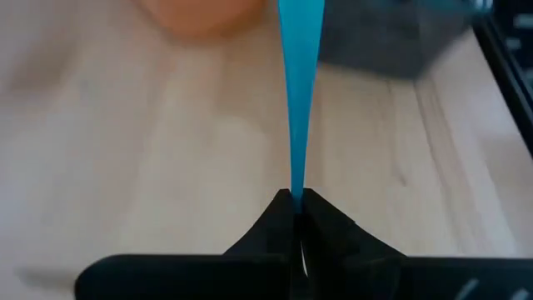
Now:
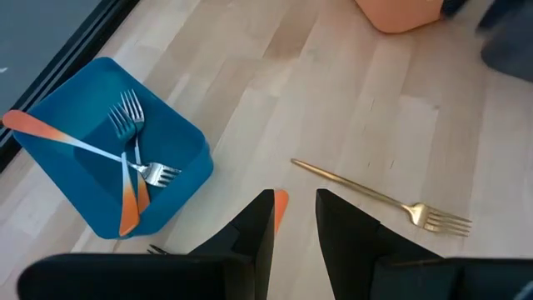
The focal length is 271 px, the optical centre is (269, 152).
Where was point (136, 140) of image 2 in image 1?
out of view
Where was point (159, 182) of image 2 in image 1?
out of view
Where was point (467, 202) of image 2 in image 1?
hidden
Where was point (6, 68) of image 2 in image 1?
out of view
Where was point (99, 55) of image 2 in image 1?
out of view
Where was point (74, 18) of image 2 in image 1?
out of view
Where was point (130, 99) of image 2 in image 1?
out of view
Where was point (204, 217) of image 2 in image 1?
out of view
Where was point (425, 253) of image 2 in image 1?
on the gripper
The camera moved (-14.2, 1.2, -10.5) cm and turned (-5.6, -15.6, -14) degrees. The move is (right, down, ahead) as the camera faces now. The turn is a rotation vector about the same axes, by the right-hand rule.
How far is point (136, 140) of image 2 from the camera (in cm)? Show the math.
Match in image 1: out of view, so can't triangulate
Depth by eye ≈ 33.1 cm
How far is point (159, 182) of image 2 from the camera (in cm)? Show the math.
Match in image 1: out of view, so can't triangulate
Depth by eye ≈ 31.0 cm
